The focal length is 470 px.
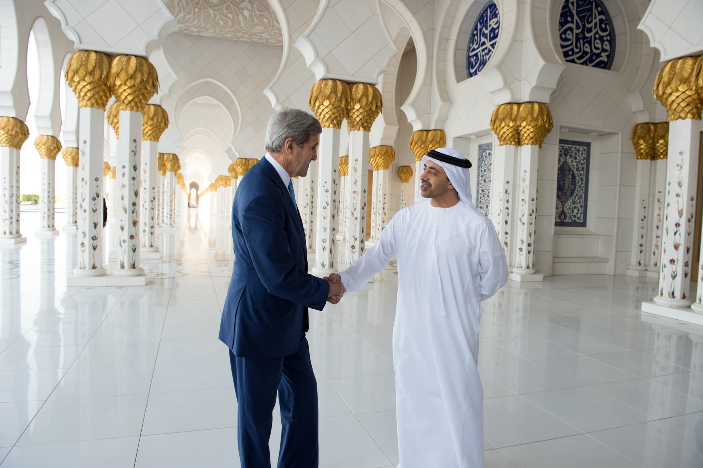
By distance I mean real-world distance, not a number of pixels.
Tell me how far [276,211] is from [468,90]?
272 inches

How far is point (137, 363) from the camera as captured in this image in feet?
9.20

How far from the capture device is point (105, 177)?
1970 centimetres

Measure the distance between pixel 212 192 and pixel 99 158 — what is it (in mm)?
29360

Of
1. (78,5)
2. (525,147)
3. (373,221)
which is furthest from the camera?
(373,221)

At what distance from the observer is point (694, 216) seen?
468 centimetres

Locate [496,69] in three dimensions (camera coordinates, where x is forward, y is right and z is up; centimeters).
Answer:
(651, 203, 230)

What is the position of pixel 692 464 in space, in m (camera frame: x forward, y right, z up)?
(1.88, 1.38, -0.93)

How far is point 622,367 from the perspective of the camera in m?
3.07

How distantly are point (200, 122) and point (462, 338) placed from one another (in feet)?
55.3

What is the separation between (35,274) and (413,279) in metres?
5.78

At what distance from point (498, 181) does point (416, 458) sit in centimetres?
609

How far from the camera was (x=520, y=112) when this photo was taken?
663 centimetres

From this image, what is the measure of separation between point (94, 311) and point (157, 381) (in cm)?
187

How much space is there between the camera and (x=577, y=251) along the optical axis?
24.9 ft

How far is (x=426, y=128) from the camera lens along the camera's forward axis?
810cm

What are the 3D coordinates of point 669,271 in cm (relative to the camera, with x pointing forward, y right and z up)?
(488, 333, -39)

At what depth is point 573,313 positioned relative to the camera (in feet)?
15.4

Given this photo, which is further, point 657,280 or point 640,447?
point 657,280

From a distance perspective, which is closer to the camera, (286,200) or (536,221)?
(286,200)

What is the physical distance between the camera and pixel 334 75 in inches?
227

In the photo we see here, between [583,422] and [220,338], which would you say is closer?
[220,338]

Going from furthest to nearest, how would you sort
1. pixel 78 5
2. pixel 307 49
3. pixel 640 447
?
pixel 307 49
pixel 78 5
pixel 640 447
